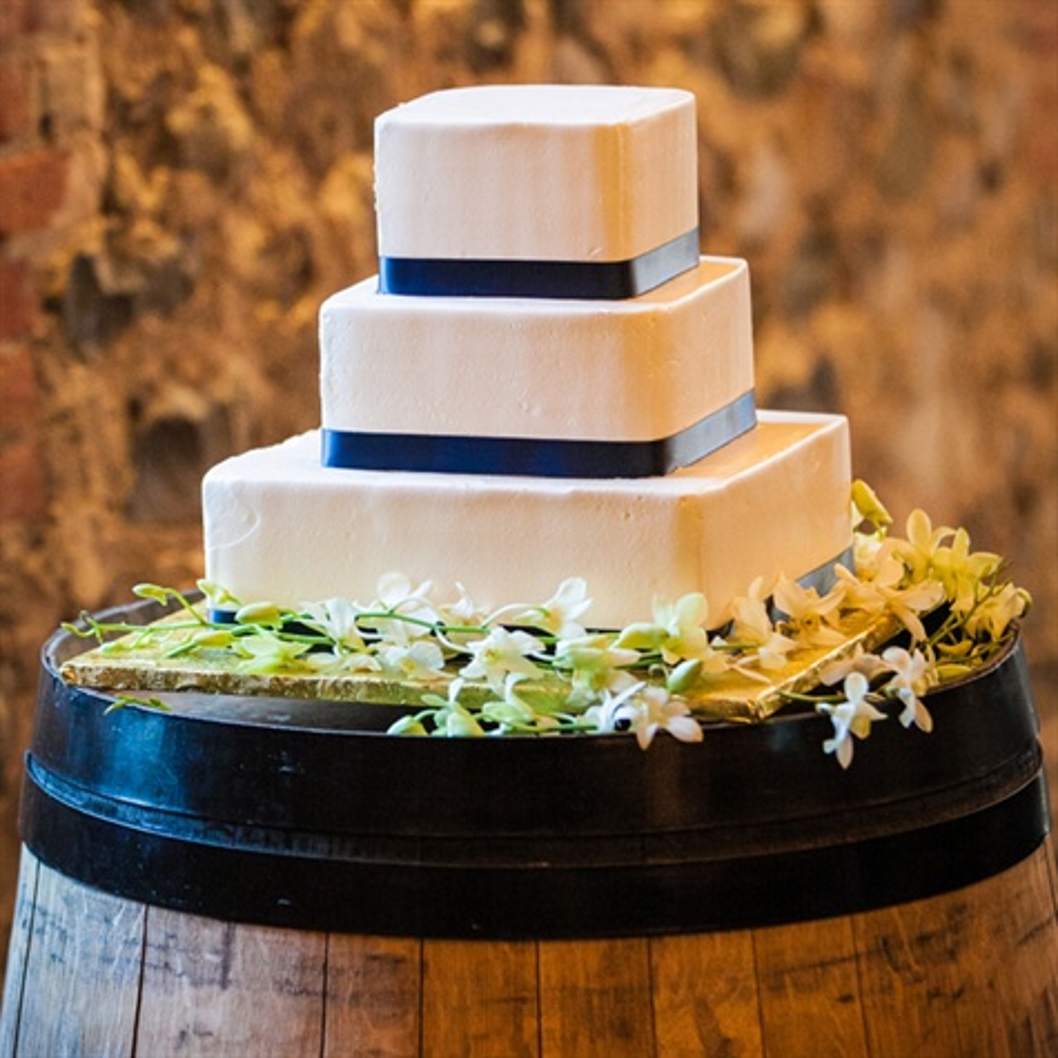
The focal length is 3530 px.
Distance of the surface at (x=390, y=479) from the lens (cm)? Roughly is fine. Reply in plain English.
Somewhere near 213 cm.

At what distance from the camera does the floral arrangement around cake at (x=640, y=655) appear (cm)? Roughly is fine. Reply in plain English.
Roughly 203 cm.

What distance is the three-tier wedding cake at (x=537, y=384) from the camera at (cm)? Roughly is fine. Reply in plain English.
Estimated at 211 cm.

How far does the top cake tier at (x=537, y=174) lie from the point of view of this shot (cm)? Roughly is fine. Reply in plain English.
I'd say 211 cm.

Please determine how far apart the navy blue ribbon at (x=540, y=448) and the three-tier wedding cake at (x=537, y=384) are. Report lengths in cm. Roughly is fine. Reply in plain English.
Around 4 cm, point to point.

I'd like the distance from the camera to the black metal barrel band at (x=522, y=887). Report lengths in cm. Roughly is fine. Reply in plain English.
It's roughly 194 cm from the lens.

